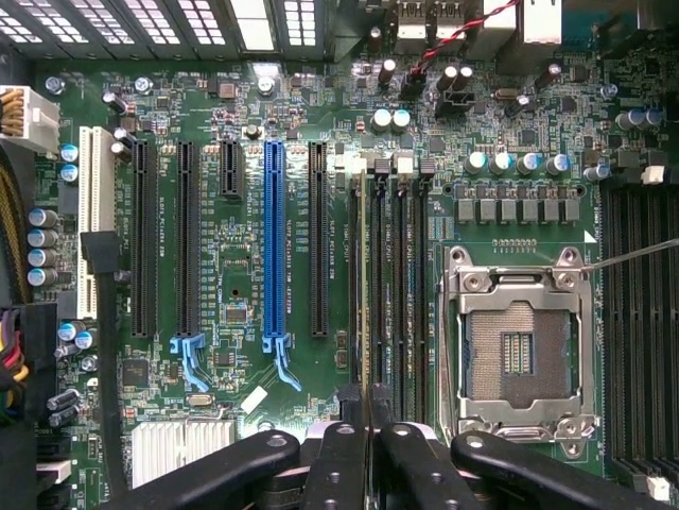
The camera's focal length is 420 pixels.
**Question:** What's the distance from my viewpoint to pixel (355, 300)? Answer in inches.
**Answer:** Approximately 7.9 in.

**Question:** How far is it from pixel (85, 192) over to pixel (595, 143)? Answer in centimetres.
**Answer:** Approximately 24.4 cm.

